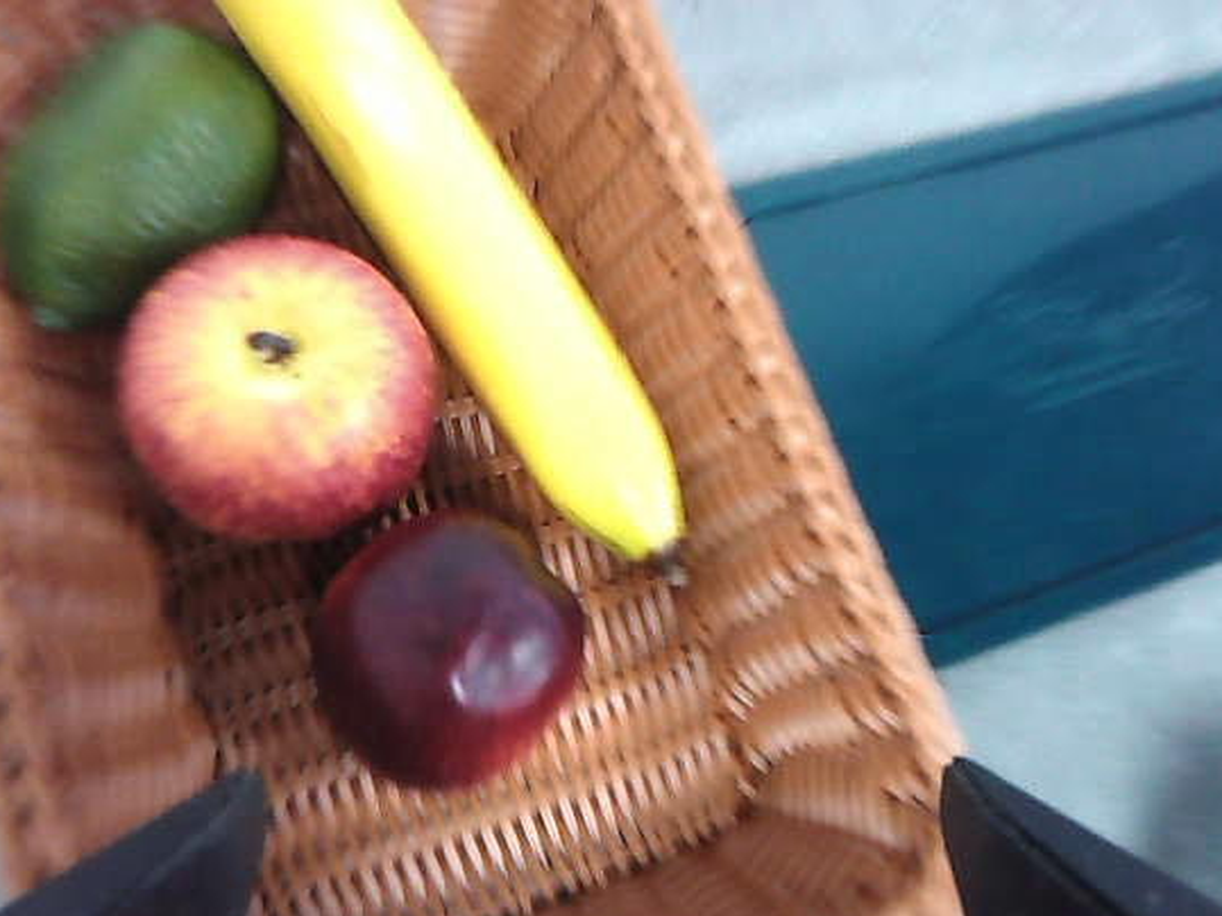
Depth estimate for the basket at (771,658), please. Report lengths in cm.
26.5 cm

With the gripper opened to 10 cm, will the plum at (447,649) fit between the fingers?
yes

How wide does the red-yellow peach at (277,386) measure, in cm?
6.8 cm

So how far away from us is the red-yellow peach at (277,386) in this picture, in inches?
8.7 in

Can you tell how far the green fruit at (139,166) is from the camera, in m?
0.243 m

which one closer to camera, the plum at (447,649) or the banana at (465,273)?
the plum

